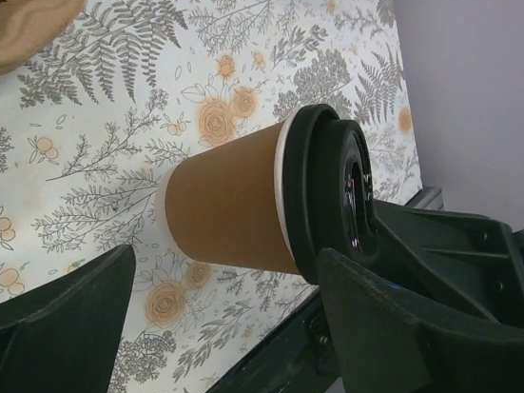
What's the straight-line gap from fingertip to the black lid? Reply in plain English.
The black lid is located 5.0 cm from the end effector's fingertips.
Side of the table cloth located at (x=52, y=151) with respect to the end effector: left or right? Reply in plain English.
For alignment with the table cloth, the direction of travel is left.
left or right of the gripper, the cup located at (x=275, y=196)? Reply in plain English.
To bring the tool in line with the cup located at (x=275, y=196), nudge it right.
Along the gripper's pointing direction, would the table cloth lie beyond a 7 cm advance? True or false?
True.
